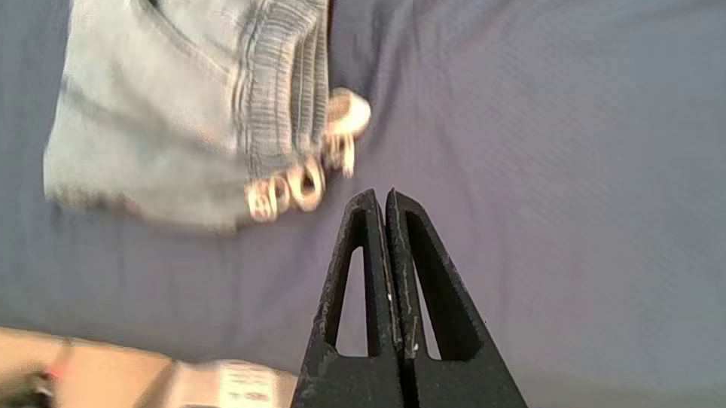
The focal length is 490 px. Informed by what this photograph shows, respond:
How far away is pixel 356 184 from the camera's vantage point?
39.9cm

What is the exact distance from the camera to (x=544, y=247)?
14.50 inches

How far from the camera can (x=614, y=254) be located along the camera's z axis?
0.36 metres

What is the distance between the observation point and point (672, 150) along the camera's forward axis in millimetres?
355

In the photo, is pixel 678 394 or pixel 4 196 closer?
pixel 678 394

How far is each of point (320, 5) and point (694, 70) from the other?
11.24 inches

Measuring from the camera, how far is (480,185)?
1.252 feet

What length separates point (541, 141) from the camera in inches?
14.75

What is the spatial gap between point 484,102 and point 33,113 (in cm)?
44.3

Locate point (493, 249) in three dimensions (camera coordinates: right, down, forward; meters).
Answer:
(0.100, 0.035, 0.376)

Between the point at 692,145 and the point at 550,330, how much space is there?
16.6cm

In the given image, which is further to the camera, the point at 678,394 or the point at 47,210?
the point at 47,210

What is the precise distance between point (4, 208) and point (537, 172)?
531 mm

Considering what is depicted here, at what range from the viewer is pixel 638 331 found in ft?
1.15

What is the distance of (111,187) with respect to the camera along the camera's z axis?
428mm

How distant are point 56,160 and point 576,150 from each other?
45.5 centimetres

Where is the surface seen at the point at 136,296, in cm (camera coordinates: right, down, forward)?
(-21.9, 9.0, 45.5)

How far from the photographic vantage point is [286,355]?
414mm

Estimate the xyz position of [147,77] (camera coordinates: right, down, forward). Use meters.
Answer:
(-0.193, -0.113, 0.424)

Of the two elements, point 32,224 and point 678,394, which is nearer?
point 678,394

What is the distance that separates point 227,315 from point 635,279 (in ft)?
1.08
